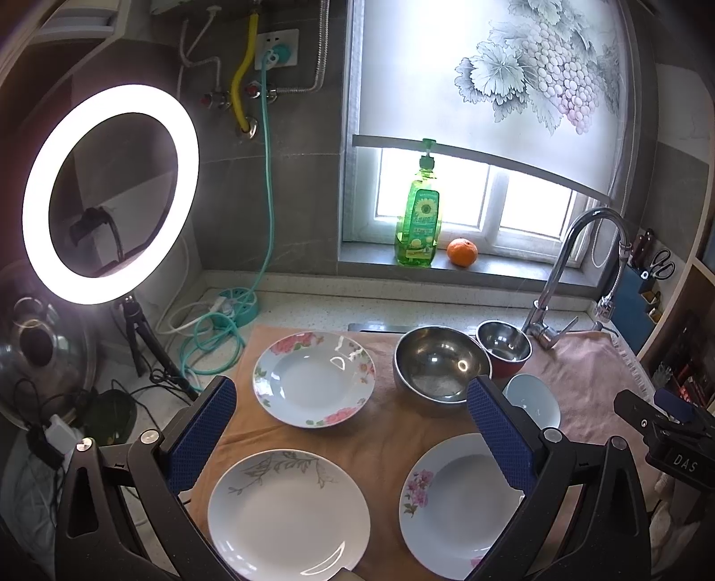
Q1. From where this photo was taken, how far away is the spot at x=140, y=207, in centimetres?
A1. Its depth is about 37.6 cm.

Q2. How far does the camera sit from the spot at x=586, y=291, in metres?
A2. About 0.615 m.

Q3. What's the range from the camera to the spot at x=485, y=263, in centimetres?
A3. I'd estimate 65.9 cm.

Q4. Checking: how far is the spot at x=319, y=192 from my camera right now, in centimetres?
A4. About 52.7 cm from the camera.

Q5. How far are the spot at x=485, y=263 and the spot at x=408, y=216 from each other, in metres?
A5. About 0.267 m.

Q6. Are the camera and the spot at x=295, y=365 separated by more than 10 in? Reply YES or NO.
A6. YES

